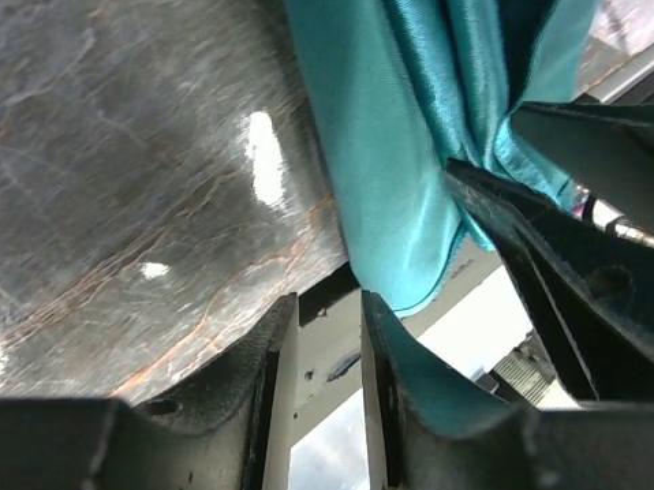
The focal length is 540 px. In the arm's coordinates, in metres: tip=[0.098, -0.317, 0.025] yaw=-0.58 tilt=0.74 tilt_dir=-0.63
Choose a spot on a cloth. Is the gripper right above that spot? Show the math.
Cloth: pixel (437, 19)
Spot straight below the gripper: (281, 262)
Offset right in the picture ≈ 0.039 m
Offset up in the picture ≈ 0.068 m
Picture right, in the arm's axes = (cos(yaw), sin(yaw)) = (cos(-0.58), sin(-0.58)) = (0.836, -0.548)
Picture up, in the arm's axes = (-sin(yaw), cos(yaw)) = (0.548, 0.836)
Move = offset right * picture right + offset up * picture up = 0.039 * (0.836, -0.548) + 0.068 * (0.548, 0.836) = (0.070, 0.035) m
Goal = tip + move = (0.098, -0.317) + (0.070, 0.035) = (0.168, -0.282) m
Distance to move = sqrt(0.070^2 + 0.035^2) = 0.078 m
Lined up (within 0.02 m)? 0.078 >= 0.02, so no
